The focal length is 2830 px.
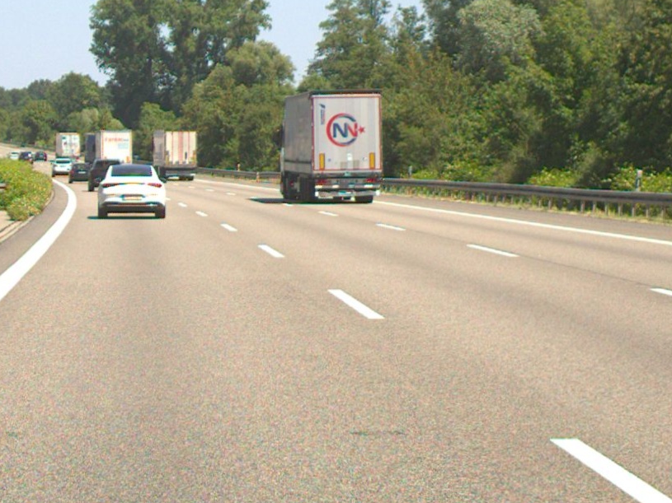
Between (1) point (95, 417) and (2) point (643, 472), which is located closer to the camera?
(2) point (643, 472)

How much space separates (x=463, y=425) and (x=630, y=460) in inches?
82.3

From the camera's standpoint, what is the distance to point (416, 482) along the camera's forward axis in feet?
44.0

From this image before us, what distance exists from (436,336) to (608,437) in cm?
873

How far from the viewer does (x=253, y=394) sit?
18202 millimetres

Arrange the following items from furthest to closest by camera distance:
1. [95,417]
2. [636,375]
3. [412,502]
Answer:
[636,375] > [95,417] > [412,502]

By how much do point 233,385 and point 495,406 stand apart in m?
2.18

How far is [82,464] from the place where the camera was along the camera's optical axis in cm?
1414

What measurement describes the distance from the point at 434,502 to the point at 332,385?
6.42 metres

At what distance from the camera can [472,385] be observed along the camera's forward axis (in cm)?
1900

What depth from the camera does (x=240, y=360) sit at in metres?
21.4

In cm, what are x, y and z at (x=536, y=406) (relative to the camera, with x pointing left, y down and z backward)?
(-123, 95, -1755)

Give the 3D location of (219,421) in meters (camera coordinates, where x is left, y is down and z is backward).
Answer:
(0.67, 0.98, -16.26)

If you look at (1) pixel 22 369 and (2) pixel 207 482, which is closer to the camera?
(2) pixel 207 482

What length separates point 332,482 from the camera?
43.9 feet

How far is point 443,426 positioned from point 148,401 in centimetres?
244

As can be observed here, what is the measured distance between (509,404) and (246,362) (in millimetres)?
3729

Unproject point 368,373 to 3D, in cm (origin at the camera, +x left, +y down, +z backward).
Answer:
(-23, 85, -1991)

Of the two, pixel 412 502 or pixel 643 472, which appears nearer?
pixel 412 502

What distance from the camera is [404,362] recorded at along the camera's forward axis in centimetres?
2087

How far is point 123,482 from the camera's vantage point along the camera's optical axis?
13.3 meters

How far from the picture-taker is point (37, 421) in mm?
16357

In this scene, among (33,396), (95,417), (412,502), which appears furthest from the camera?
(33,396)
